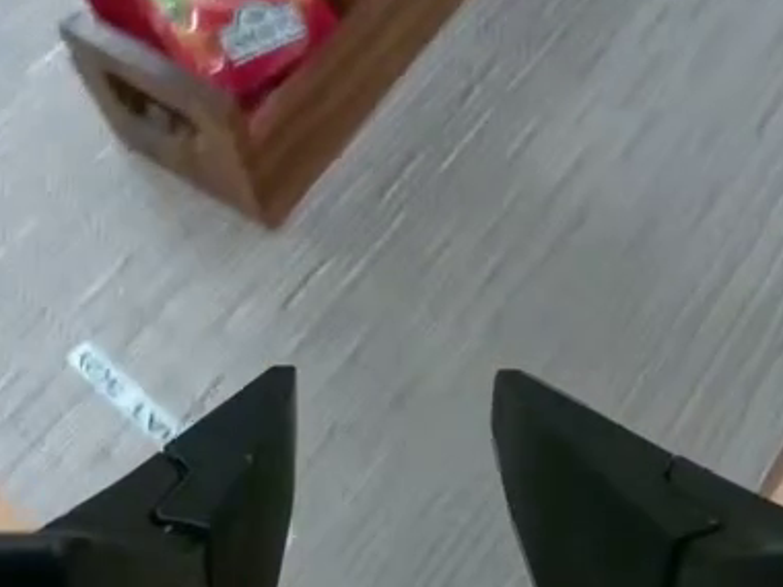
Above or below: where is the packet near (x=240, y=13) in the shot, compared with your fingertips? above
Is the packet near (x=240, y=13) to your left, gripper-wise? yes
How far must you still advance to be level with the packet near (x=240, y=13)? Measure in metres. 0.145 meters
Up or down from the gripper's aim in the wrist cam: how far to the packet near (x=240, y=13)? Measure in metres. 0.066 meters up
